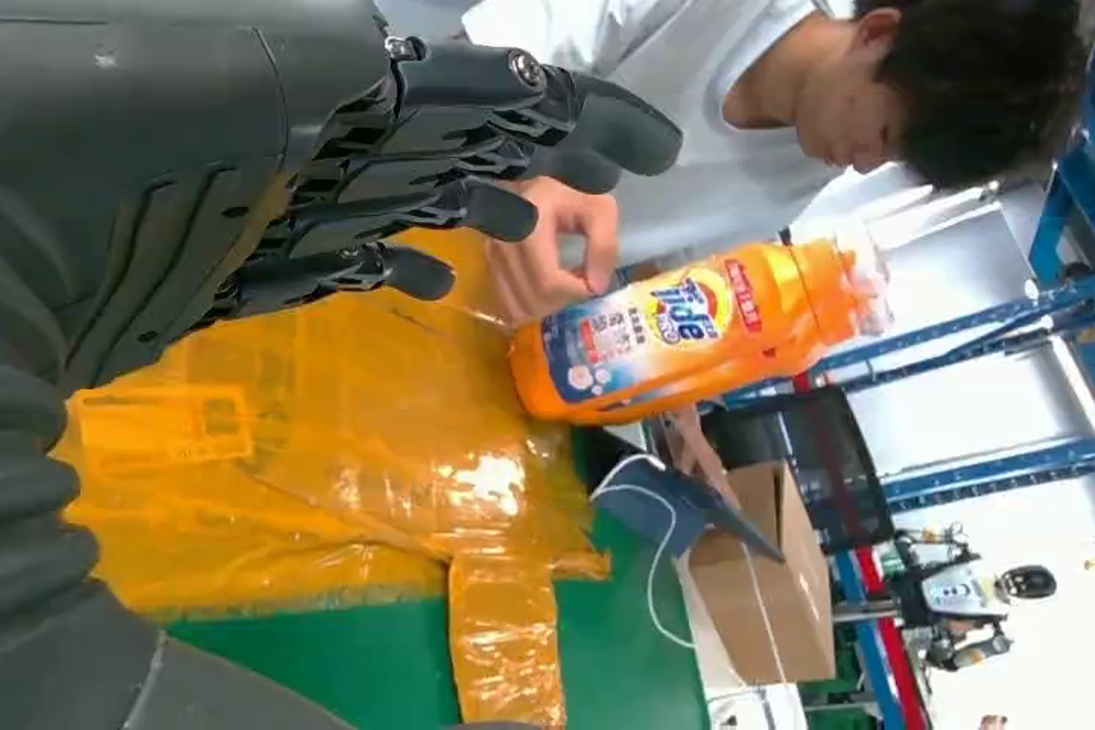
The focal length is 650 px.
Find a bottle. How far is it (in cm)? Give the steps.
Position in the image: (732, 320)
Endpoints: (516, 381), (885, 278)
Size in pixels = sqrt((885 - 516)**2 + (381 - 278)**2) = 383 px
True size ~ 26.2 cm
Depth = focal length * true size / size in pixels = 650 * 26.2 / 383 = 44.5 cm
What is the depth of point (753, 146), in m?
0.703
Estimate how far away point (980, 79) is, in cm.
51.9
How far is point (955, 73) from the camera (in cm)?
52.4
